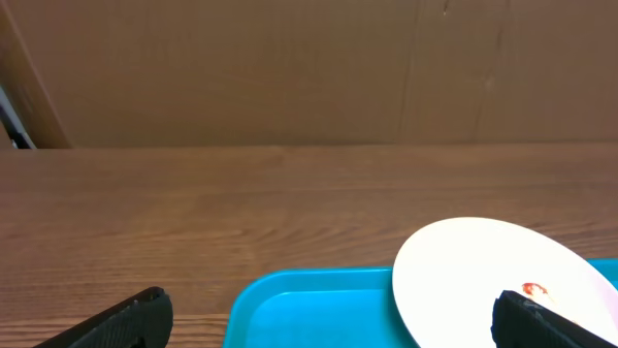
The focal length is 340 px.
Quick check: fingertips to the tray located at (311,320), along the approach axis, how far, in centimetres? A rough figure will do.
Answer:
Along the tool axis, the tray located at (311,320) sits beyond the tool tip by 13cm.
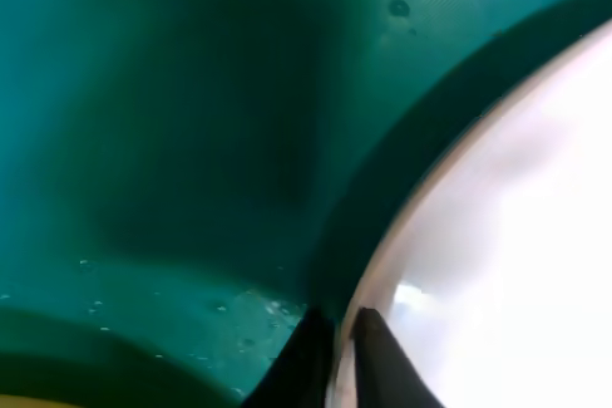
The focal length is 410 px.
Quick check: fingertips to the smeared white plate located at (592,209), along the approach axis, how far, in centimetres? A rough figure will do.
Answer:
Along the tool axis, the smeared white plate located at (592,209) sits beyond the tool tip by 1cm.
